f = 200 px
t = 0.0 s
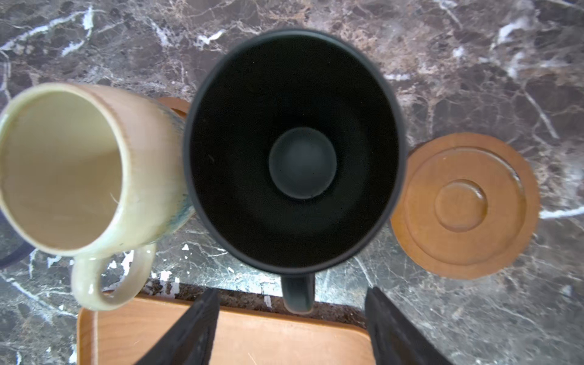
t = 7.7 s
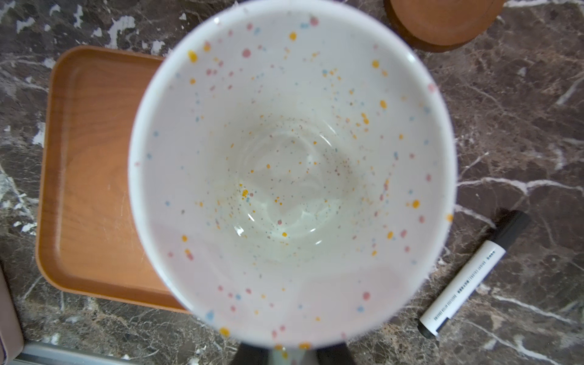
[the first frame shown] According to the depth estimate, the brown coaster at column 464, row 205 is seventeen centimetres from the camera.
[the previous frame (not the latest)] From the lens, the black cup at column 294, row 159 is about eighteen centimetres away.
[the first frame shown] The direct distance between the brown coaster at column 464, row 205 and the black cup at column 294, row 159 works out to fourteen centimetres.
